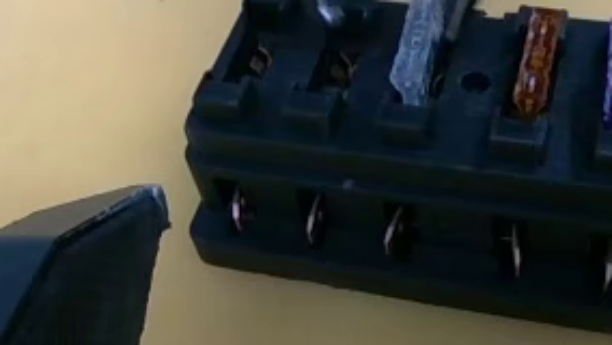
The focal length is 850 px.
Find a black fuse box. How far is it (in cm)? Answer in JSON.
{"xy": [460, 203], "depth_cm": 12.8}
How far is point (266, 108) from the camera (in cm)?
13.6
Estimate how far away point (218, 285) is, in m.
0.15
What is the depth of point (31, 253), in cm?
7.4
